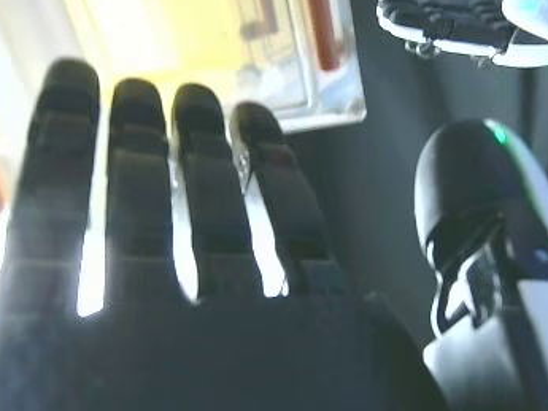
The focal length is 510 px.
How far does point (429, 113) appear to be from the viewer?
89.0cm

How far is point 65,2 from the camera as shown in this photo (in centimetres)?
18.8

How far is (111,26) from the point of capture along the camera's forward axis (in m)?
0.20

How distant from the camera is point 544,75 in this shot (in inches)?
31.39

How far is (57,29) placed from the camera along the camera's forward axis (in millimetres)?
187

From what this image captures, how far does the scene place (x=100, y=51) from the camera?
199mm

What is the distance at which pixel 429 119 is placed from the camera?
35.27 inches

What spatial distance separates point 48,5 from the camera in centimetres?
18.4
